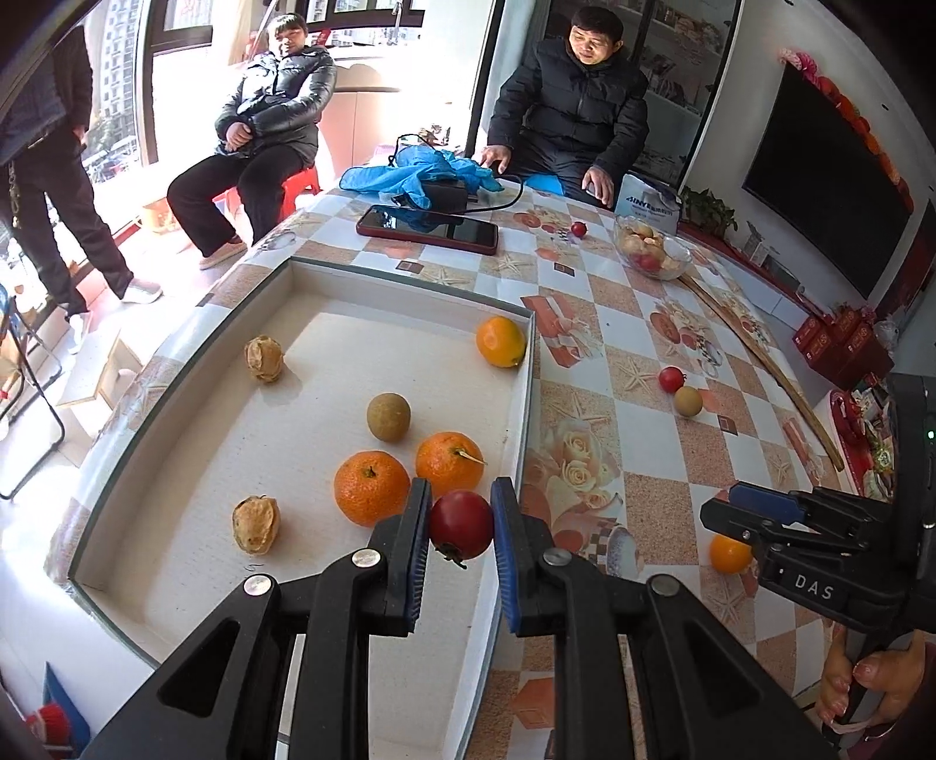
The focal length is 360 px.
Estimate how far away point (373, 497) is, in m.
0.154
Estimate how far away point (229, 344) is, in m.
0.212
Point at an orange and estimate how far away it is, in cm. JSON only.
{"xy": [372, 484], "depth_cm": 15.6}
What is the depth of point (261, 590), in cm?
6.2
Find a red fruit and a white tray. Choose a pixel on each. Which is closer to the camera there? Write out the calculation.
Red fruit: pixel (460, 518), depth ≈ 10.1 cm
White tray: pixel (424, 346), depth ≈ 26.2 cm
Depths: 10.1 < 26.2
Closer to the camera: red fruit
